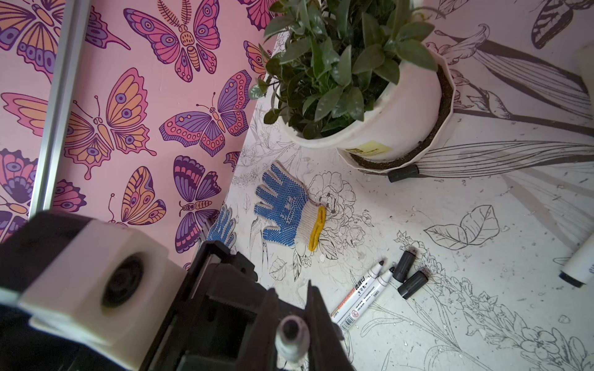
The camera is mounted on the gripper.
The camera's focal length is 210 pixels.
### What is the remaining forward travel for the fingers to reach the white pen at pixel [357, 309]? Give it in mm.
113 millimetres

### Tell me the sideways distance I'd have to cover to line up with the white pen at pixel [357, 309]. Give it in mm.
right: 91 millimetres

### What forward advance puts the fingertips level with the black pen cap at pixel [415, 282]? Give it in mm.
99 millimetres

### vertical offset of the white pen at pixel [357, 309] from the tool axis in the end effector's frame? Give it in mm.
down: 182 millimetres

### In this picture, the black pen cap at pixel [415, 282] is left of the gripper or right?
right

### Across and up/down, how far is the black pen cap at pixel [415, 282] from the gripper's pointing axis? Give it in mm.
right: 143 millimetres and down: 115 millimetres

